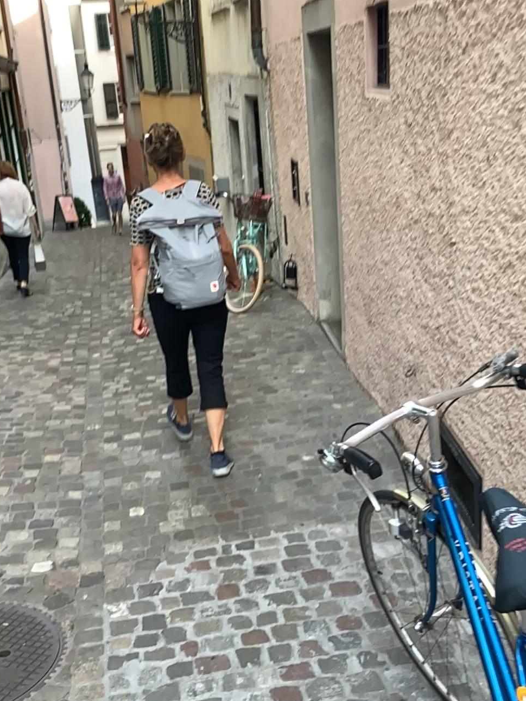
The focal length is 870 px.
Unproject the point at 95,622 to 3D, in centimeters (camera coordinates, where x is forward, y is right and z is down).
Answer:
(285, -55, 89)

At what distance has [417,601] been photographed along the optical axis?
2156 millimetres

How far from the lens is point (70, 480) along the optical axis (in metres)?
4.15

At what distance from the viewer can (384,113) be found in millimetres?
3795

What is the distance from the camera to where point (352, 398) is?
4.94 m

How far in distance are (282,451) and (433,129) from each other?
1825 millimetres

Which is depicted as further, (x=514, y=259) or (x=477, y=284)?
(x=477, y=284)

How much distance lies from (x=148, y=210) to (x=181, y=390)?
3.01 ft

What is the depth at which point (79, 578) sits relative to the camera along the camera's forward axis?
317 cm

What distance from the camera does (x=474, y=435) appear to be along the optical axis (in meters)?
2.91

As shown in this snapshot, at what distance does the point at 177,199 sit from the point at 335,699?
222 cm

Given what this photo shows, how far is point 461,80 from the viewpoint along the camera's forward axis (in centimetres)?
272

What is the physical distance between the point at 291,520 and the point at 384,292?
1.20 meters

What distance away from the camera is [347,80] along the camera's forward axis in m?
4.62

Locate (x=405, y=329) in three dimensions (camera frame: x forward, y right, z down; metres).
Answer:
(3.76, 0.62, -0.09)

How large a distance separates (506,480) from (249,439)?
2.03 m

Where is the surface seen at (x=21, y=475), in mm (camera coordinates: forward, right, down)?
(4219, -1168, 608)

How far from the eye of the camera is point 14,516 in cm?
374

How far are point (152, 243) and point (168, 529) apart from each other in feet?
3.99
